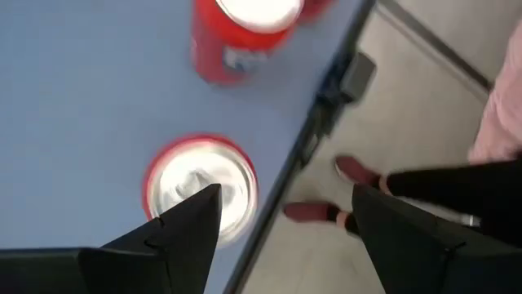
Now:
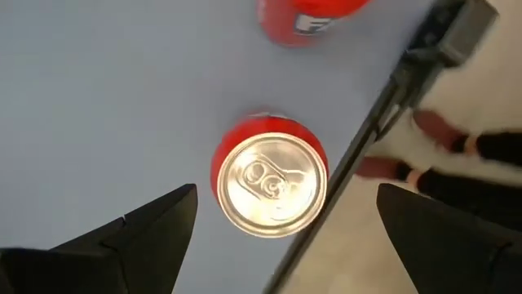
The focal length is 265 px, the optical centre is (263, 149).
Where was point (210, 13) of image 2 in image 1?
[143, 52]
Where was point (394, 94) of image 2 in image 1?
[312, 127]
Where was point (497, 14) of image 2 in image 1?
[375, 66]
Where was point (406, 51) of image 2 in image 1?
[318, 92]
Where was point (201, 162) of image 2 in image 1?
[129, 198]
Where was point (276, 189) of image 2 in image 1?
hidden
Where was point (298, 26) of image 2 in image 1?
[225, 61]
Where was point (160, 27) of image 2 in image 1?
[89, 61]
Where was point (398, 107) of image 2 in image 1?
[316, 138]
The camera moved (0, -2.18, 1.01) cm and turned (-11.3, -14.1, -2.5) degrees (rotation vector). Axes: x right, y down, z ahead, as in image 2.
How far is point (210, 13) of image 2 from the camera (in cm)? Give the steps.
Match in image 1: (143, 52)
Lens distortion: small
Corrected for the turn = (143, 52) rotated by (11.3, 14.1, 2.5) degrees = (213, -6)
Disparity in y = -6 - 13 = -19 px
Pixels from centre = -6 - 149 = -155 px
Depth = (focal length * move down - pixels from centre * move ahead) / disparity = (265 * (-2.18) - (-155) * 1.01) / (-19) = (-577.7 - (-156.55)) / (-19) = -421.15 / (-19) = 22.2 cm
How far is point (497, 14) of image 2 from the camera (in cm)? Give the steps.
Match in image 1: (375, 66)
Lens distortion: small
Corrected for the turn = (375, 66) rotated by (11.3, 14.1, 2.5) degrees = (486, -8)
Disparity in y = -8 - 14 = -22 px
Pixels from centre = -8 - 149 = -157 px
Depth = (focal length * move down - pixels from centre * move ahead) / disparity = (265 * (-2.18) - (-157) * 1.01) / (-22) = (-577.7 - (-158.57)) / (-22) = -419.13 / (-22) = 19.1 cm
